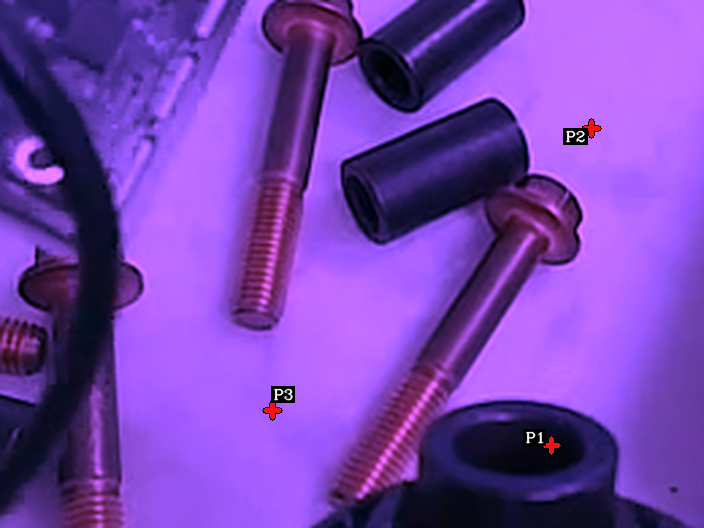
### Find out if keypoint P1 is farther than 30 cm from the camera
No.

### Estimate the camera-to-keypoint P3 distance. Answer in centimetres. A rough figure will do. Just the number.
23

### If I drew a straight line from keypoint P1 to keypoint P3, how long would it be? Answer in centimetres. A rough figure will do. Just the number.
11

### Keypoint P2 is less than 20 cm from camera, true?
No.

